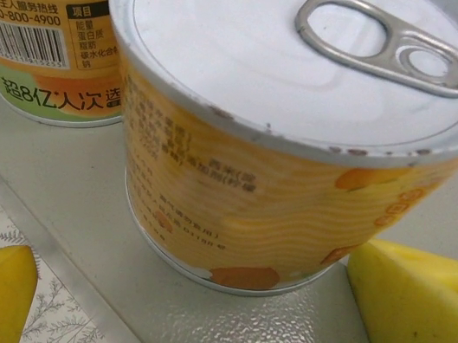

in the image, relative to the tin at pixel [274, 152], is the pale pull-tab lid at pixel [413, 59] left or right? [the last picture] right
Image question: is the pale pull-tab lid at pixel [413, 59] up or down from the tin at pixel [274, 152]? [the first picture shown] up
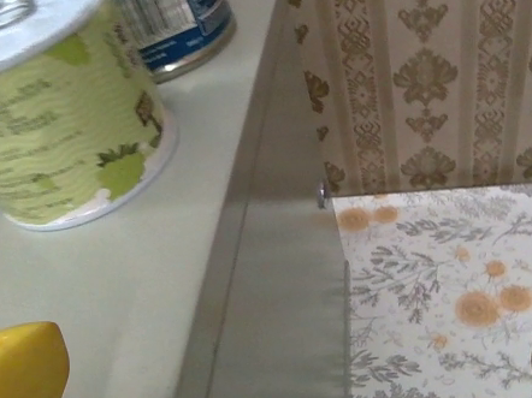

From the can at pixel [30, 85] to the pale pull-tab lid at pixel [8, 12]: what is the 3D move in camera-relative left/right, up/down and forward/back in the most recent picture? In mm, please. left by 24 / up by 30 / forward by 29
